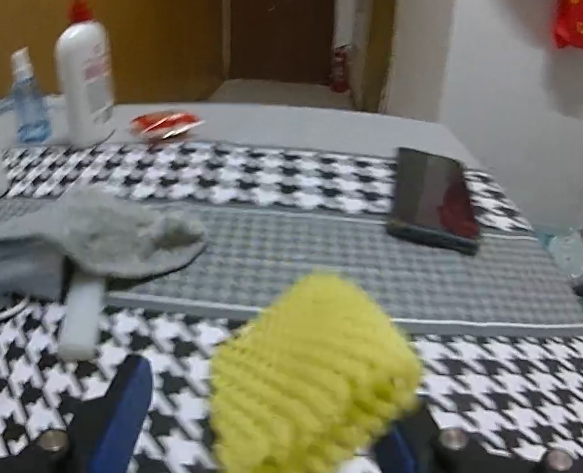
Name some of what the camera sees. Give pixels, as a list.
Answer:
- yellow foam net (308,394)

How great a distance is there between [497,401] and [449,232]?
0.457 ft

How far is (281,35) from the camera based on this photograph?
349.5 cm

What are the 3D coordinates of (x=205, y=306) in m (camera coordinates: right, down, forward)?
(-0.049, 0.041, 0.221)

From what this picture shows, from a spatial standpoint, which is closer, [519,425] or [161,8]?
[519,425]

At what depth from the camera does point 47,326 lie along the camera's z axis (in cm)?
19.4

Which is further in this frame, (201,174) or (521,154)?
(521,154)

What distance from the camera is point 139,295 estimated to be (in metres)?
0.22

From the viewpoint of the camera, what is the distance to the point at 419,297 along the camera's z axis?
0.24 m

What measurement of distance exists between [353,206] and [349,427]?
0.26 m

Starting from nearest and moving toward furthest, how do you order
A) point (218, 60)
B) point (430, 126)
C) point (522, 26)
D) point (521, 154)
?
point (430, 126) → point (522, 26) → point (521, 154) → point (218, 60)

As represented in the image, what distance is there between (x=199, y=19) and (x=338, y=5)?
1450 mm

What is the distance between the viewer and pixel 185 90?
2539 mm

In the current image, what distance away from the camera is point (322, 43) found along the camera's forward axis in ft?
11.55

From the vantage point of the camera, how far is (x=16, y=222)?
7.49 inches

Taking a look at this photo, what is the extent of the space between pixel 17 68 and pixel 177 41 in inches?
84.54

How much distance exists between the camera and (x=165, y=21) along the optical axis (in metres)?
1.96

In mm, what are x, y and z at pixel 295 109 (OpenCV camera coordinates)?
(8, -179, 532)
